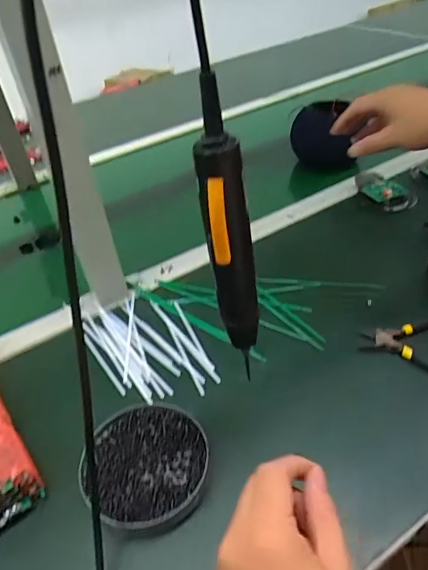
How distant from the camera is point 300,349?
1.684 feet

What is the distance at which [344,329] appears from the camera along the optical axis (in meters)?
0.528

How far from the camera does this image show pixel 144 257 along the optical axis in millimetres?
814

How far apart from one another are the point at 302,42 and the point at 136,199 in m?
1.043

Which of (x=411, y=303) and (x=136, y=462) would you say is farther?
(x=411, y=303)

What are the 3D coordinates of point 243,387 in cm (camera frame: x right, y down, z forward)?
(3.1, 10.8, 47.9)

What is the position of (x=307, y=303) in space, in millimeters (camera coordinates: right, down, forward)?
(117, 23, 568)

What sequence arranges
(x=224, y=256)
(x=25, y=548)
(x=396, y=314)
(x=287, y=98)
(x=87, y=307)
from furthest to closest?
(x=287, y=98)
(x=87, y=307)
(x=396, y=314)
(x=25, y=548)
(x=224, y=256)

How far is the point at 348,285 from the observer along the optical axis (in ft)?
1.916

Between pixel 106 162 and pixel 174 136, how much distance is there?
0.167m

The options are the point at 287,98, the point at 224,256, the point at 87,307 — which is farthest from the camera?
the point at 287,98

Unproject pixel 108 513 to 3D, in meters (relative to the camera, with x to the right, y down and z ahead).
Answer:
(-0.086, 0.186, 0.369)

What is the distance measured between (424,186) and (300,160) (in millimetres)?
236

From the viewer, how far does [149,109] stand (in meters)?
1.088

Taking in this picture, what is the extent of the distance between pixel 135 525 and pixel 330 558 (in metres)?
0.160

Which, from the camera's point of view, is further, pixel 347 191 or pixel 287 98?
pixel 287 98

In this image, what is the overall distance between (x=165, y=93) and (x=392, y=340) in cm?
77.3

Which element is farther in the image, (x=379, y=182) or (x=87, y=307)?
(x=379, y=182)

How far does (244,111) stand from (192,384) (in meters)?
0.819

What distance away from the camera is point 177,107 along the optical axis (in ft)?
3.480

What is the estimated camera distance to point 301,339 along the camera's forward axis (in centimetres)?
52.4

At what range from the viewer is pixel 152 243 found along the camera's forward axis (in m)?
0.792

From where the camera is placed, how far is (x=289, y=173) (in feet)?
2.883
